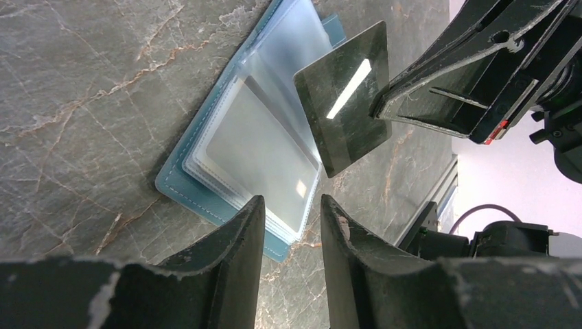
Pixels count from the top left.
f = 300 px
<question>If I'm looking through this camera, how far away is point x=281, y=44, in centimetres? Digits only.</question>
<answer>16.9</answer>
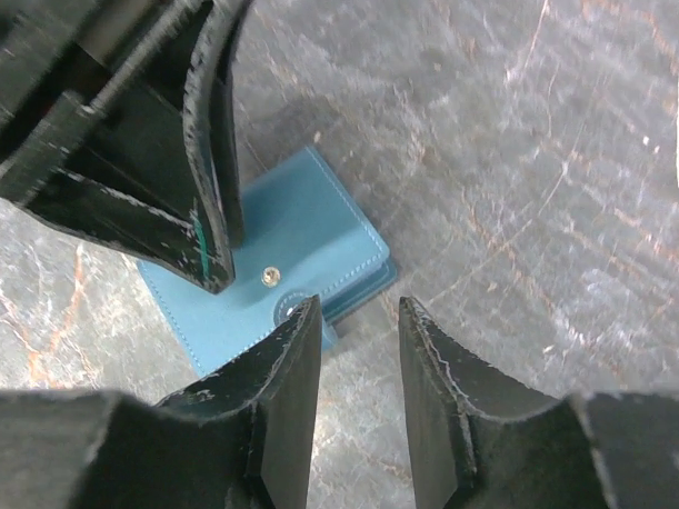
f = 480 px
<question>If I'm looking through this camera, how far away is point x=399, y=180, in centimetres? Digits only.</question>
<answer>24.7</answer>
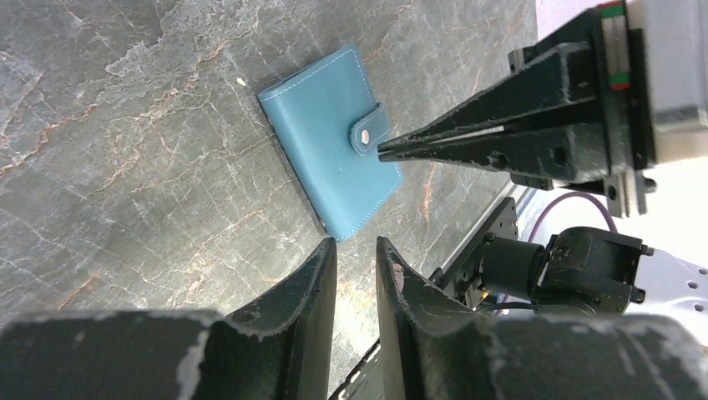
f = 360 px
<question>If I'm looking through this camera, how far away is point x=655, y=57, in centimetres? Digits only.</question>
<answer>8.7</answer>
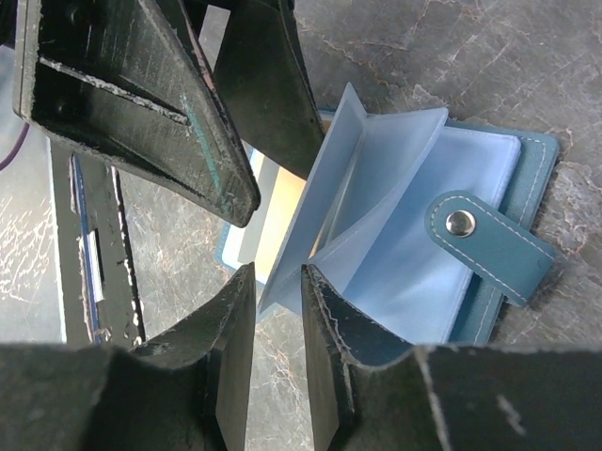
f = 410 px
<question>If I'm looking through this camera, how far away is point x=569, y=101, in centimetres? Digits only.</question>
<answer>15.3</answer>
